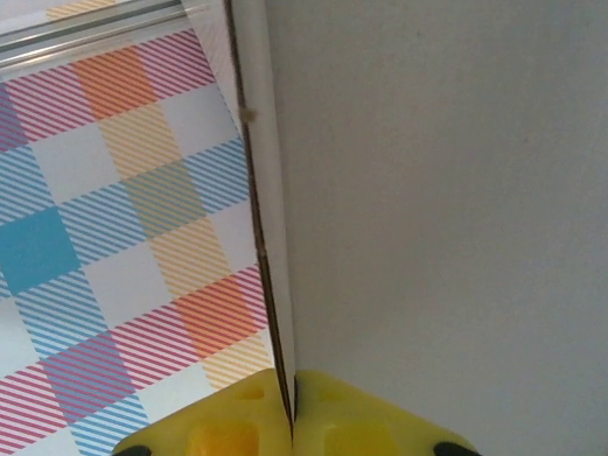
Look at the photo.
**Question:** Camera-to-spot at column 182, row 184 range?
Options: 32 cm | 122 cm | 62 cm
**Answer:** 62 cm

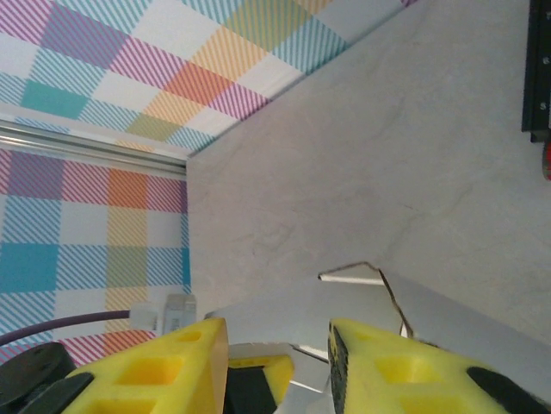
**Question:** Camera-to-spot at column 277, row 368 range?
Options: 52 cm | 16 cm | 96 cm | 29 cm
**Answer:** 29 cm

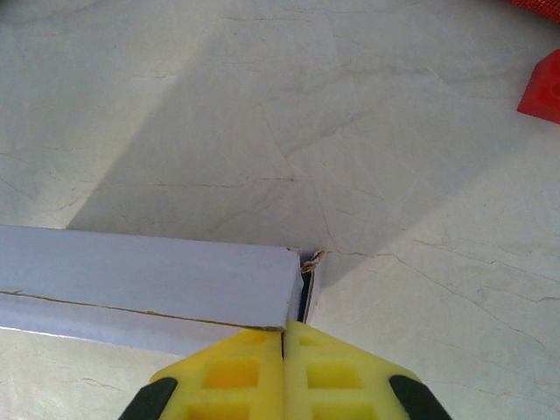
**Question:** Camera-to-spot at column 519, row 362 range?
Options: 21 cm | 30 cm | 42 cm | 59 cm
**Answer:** 21 cm

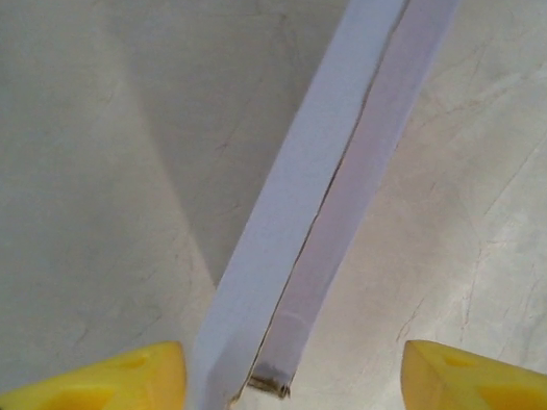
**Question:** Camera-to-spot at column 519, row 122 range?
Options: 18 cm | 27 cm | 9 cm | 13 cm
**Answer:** 27 cm

